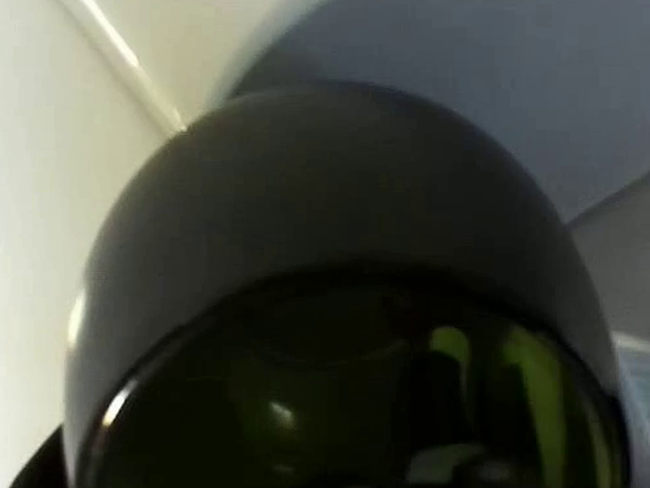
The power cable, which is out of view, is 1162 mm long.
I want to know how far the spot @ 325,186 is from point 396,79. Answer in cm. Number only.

8.7

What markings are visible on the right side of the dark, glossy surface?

Bright yellow-green streaks are visible there.

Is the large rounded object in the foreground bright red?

No, it is dark grey.

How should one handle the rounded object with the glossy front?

It should be held gently by its matte outer part to avoid smudging or scratching the glossy front.

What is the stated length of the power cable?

1162 mm

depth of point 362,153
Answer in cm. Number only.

16.0

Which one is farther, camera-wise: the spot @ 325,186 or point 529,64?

point 529,64

